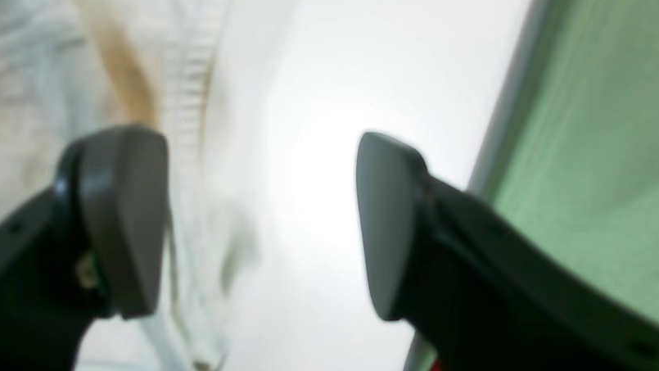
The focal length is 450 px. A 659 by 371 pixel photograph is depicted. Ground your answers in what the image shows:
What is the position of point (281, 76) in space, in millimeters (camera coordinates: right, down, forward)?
(-19, -40, 167)

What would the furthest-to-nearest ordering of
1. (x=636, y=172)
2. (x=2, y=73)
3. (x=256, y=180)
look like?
(x=636, y=172) > (x=256, y=180) > (x=2, y=73)

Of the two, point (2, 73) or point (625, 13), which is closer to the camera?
point (2, 73)

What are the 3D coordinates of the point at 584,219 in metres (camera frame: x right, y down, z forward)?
(0.128, 0.018, 0.252)

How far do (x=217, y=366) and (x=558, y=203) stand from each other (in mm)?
182

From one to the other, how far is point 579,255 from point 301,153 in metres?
0.167

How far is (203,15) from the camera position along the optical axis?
5.78 inches

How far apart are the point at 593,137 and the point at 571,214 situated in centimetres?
3.9

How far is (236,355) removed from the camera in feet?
0.619

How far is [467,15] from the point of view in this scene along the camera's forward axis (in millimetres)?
194

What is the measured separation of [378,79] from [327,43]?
2.6 centimetres

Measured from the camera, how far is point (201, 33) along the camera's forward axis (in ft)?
0.485

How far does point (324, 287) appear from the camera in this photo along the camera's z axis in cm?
19.7

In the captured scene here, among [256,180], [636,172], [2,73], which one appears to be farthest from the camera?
[636,172]

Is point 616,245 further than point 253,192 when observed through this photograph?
Yes

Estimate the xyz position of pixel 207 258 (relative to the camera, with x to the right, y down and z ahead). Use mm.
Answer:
(-48, 28, 169)

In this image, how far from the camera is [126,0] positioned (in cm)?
13.7

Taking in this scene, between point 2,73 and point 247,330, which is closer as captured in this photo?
point 2,73

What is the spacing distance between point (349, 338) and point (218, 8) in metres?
0.149

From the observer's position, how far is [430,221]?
84 mm

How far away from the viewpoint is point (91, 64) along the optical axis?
0.430 feet

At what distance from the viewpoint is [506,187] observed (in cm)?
22.1

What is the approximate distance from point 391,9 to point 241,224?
102mm
